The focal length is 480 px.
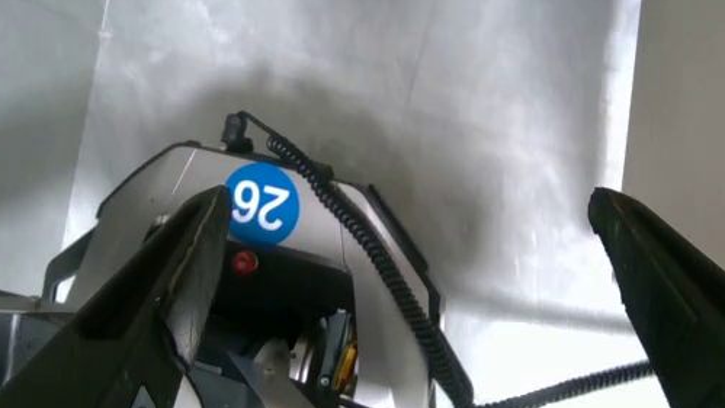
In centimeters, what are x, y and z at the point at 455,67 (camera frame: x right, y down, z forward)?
(14.1, -20.8, 72.0)

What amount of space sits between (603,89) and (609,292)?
30.3 cm

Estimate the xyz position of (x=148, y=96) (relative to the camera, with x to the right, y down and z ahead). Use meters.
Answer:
(-0.374, -0.188, 0.843)

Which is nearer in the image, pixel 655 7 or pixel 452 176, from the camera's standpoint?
pixel 655 7

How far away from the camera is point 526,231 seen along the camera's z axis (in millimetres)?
726

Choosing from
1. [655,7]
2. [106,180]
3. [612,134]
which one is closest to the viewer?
[655,7]

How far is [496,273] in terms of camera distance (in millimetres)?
739

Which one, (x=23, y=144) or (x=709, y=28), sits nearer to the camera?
(x=709, y=28)

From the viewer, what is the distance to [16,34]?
0.719 metres

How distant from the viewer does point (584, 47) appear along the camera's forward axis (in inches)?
26.70

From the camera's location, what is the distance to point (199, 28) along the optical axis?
0.810 meters

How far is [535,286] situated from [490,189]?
16.9cm

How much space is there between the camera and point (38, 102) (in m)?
0.782

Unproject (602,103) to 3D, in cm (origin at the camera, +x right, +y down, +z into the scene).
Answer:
(34.8, -14.6, 67.8)

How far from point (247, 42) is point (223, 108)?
116 millimetres

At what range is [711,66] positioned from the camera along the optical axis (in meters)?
0.385

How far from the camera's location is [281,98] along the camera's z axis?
2.578 feet

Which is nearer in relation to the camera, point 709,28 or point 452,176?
point 709,28

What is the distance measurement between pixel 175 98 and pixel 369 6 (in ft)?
1.207

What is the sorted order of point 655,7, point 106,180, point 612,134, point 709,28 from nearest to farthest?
point 709,28 < point 655,7 < point 612,134 < point 106,180

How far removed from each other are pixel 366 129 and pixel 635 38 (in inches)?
16.17

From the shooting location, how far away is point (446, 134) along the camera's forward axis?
731mm

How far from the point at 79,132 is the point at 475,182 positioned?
0.706m
